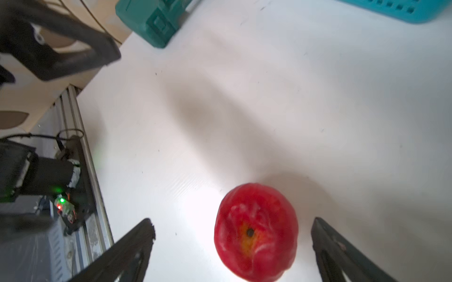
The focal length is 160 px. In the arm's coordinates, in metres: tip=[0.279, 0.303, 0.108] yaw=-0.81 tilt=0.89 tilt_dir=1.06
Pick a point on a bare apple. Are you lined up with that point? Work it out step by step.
Bare apple: at (256, 234)
Where the gripper would land if lowered vertically: (245, 223)
Gap right in the image ≈ 0.009 m
Gap up in the image ≈ -0.007 m
Image right, in the arm's axes = (cos(yaw), sin(yaw)) = (cos(-0.81), sin(-0.81)) = (0.689, -0.724)
Image up, in the arm's axes = (-sin(yaw), cos(yaw)) = (0.724, 0.689)
Move = gap right × image right + gap up × image up = 0.009 × (0.689, -0.724) + (-0.007) × (0.724, 0.689) = (0.001, -0.011) m
Goal = tip + move = (0.279, 0.303) + (0.001, -0.011) = (0.280, 0.292) m
Distance to move = √(0.001² + (-0.011)²) = 0.011 m
Lined up (within 0.02 m)? 0.011 < 0.02, so yes
